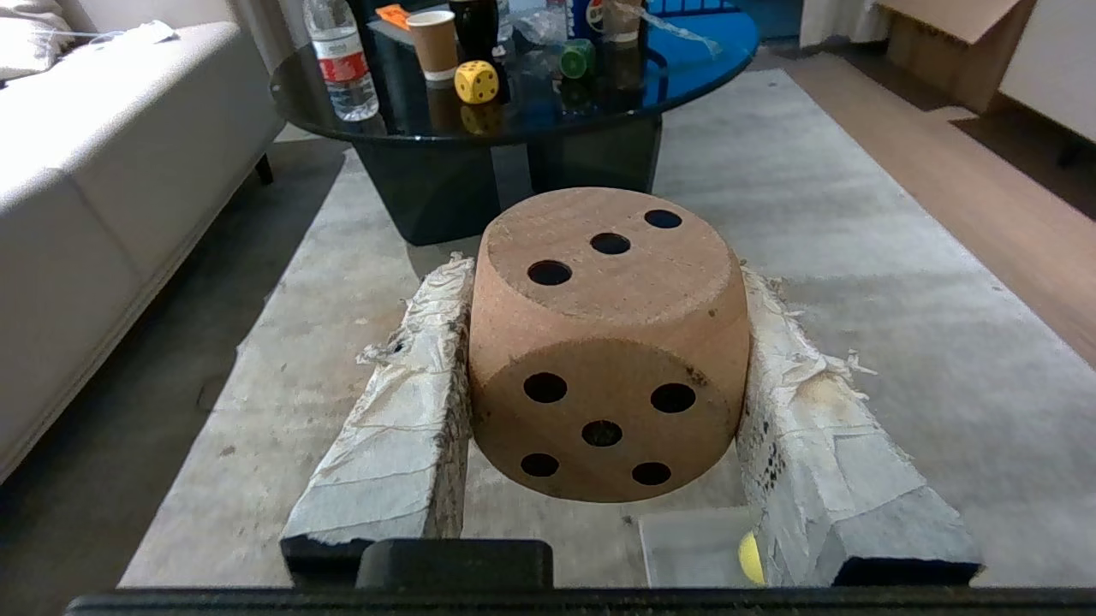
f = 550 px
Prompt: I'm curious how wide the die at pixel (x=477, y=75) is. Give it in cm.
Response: I'd estimate 7 cm.

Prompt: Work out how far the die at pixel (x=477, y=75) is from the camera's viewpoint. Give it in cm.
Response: 82 cm, roughly.

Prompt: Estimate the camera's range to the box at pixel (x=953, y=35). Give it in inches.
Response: 62 in.

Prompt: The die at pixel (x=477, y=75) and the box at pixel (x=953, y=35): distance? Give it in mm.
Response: approx 1541 mm

